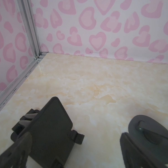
**Question:** What's the along-axis gap between the gripper tips and the empty black phone stand at (49, 127) (cm)?
**Answer:** 2.8 centimetres.

**Question:** hmm, the empty black phone stand at (49, 127)... left of my hand or right?
Options: right | left
**Answer:** left

